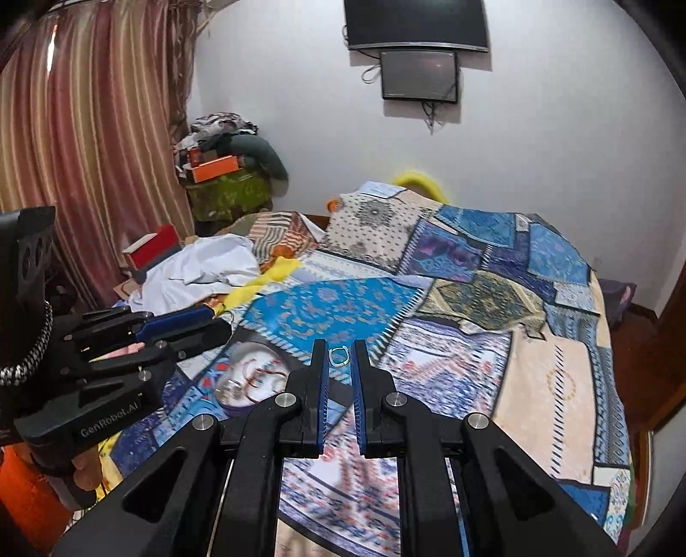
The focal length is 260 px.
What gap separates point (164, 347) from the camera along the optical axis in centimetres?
11.6

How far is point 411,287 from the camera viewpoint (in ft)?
1.614

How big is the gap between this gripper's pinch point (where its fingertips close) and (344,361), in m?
0.218

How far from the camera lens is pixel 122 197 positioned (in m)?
1.247

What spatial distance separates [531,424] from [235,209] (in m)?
1.416

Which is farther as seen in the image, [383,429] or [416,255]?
[416,255]

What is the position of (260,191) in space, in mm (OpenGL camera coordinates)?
(-502, 632, -1691)

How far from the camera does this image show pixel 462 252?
62.1 centimetres

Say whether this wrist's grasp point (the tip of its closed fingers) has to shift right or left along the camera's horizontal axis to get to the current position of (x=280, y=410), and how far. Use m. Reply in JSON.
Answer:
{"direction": "left", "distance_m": 0.017}

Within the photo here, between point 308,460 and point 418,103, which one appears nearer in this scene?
point 308,460

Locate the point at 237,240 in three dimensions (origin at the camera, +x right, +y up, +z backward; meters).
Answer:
(-0.391, 0.177, -1.017)

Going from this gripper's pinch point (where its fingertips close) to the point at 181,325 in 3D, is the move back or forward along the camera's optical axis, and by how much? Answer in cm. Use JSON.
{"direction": "forward", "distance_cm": 2.4}

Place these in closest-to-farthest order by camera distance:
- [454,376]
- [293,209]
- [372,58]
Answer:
1. [454,376]
2. [372,58]
3. [293,209]

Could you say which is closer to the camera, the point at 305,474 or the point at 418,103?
the point at 305,474

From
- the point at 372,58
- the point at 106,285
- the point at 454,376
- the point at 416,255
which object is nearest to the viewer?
the point at 454,376

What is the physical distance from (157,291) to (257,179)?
1.156m

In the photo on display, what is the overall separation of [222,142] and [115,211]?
826 millimetres

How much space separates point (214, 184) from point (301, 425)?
1.631m

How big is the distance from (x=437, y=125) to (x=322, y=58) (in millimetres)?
770

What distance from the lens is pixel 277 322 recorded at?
1.260 ft

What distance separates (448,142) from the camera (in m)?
1.146

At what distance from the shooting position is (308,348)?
0.359 meters

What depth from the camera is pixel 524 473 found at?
4.0 cm

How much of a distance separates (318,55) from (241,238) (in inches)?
46.35

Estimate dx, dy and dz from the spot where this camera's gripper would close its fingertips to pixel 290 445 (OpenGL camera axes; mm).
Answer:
(-14, -9, 65)

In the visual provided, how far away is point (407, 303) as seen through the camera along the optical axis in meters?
0.444

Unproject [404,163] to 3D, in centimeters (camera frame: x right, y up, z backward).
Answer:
(38.6, 66.9, -132.8)
